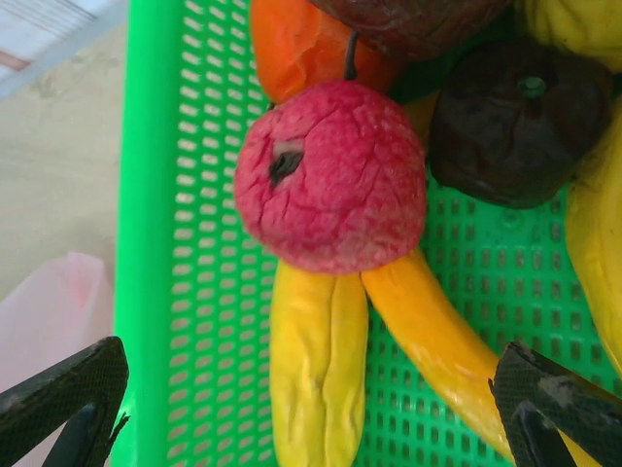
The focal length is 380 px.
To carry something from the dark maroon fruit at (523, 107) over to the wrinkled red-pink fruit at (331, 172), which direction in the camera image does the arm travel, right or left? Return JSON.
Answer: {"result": "left"}
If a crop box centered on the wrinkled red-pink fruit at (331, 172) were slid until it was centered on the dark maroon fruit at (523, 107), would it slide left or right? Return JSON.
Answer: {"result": "right"}
